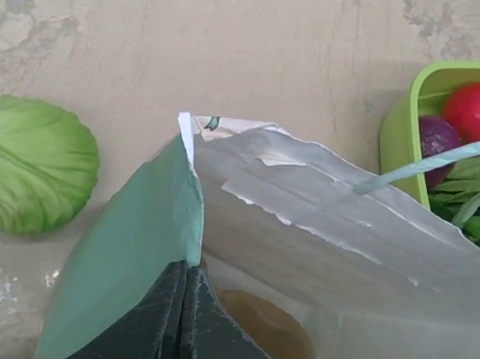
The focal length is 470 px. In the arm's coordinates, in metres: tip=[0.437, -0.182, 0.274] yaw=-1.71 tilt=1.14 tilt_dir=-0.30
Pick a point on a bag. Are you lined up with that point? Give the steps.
Bag: pixel (391, 293)
Going straight down, the gripper lands at: (98, 308)
Error right in the image: about 0.151 m
Error up in the image: about 0.003 m
Image right, in the arm's axes = (cos(yaw), sin(yaw)) = (cos(-1.71), sin(-1.71)) = (-0.139, -0.990)
Image up, in the arm's axes = (-sin(yaw), cos(yaw)) = (0.990, -0.139)
Move = error right * image right + error up * image up = 0.151 * (-0.139, -0.990) + 0.003 * (0.990, -0.139) = (-0.018, -0.150) m
Goal = tip + move = (0.437, -0.182) + (-0.018, -0.150) = (0.419, -0.332) m
Length of the move = sqrt((-0.018)^2 + (-0.150)^2) = 0.151 m
Lined up (within 0.02 m)? 0.151 >= 0.02, so no
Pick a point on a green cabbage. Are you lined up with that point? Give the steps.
Green cabbage: pixel (25, 163)
Going straight down, the gripper lands at: (98, 308)
Error right in the image: about -0.062 m
Error up in the image: about 0.088 m
Image right, in the arm's axes = (cos(yaw), sin(yaw)) = (cos(-1.71), sin(-1.71)) = (-0.139, -0.990)
Image up, in the arm's axes = (-sin(yaw), cos(yaw)) = (0.990, -0.139)
Move = error right * image right + error up * image up = -0.062 * (-0.139, -0.990) + 0.088 * (0.990, -0.139) = (0.096, 0.049) m
Goal = tip + move = (0.437, -0.182) + (0.096, 0.049) = (0.533, -0.133) m
Length of the move = sqrt(0.096^2 + 0.049^2) = 0.108 m
Lined up (within 0.02 m)? 0.108 >= 0.02, so no
